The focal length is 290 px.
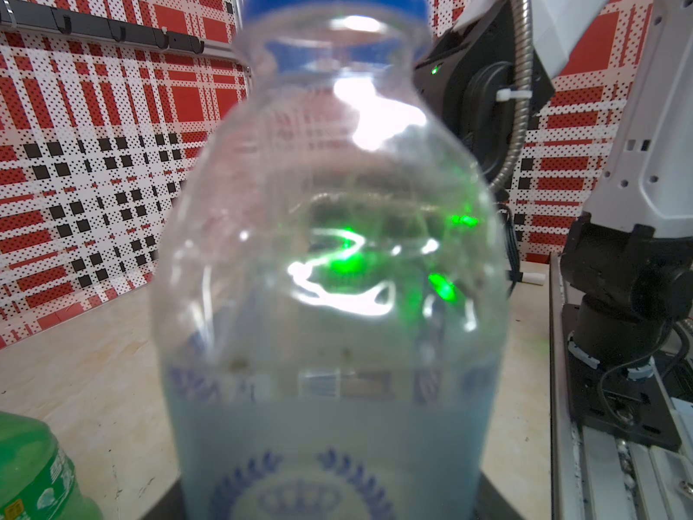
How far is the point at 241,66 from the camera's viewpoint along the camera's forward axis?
2.494 feet

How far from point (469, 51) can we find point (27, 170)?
677mm

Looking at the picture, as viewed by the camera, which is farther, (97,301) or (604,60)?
(97,301)

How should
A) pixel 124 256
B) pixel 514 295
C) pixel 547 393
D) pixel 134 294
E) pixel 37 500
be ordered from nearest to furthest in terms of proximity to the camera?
pixel 37 500 < pixel 547 393 < pixel 514 295 < pixel 134 294 < pixel 124 256

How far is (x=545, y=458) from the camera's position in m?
0.254

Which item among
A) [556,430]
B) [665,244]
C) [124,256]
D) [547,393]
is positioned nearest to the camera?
[665,244]

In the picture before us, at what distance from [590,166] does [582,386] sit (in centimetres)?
40.0

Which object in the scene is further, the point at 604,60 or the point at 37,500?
the point at 604,60

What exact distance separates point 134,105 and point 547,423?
2.676 feet

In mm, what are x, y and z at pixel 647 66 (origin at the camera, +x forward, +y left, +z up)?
(235, -229, 139)

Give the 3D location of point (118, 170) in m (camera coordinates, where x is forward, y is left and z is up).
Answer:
(0.575, 0.472, 0.172)

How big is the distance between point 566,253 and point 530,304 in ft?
0.532

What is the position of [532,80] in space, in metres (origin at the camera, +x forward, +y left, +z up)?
(0.164, -0.101, 0.092)

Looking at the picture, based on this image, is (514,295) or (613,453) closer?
(613,453)

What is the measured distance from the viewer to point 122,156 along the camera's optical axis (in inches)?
22.65

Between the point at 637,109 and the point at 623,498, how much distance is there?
0.908 ft

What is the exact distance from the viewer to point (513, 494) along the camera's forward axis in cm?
23.0

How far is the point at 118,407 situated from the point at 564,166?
759 mm

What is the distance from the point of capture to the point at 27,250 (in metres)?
0.480

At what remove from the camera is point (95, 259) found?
22.36 inches

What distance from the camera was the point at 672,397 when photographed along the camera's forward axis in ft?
0.971

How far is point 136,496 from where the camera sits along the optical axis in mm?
236

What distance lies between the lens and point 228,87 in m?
0.743
